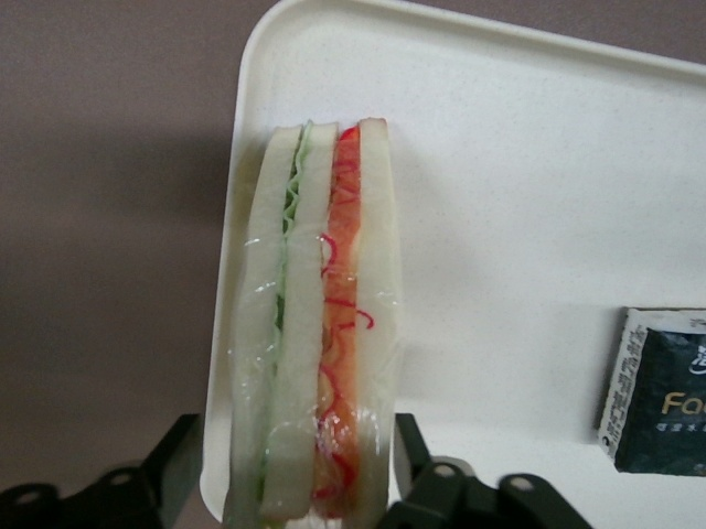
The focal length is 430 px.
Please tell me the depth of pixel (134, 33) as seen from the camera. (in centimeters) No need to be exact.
17 centimeters
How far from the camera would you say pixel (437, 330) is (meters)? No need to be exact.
0.20 meters
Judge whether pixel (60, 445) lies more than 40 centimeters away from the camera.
No
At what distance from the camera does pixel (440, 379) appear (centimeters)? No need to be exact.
21 centimeters
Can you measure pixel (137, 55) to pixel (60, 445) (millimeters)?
207 millimeters
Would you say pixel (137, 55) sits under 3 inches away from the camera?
No
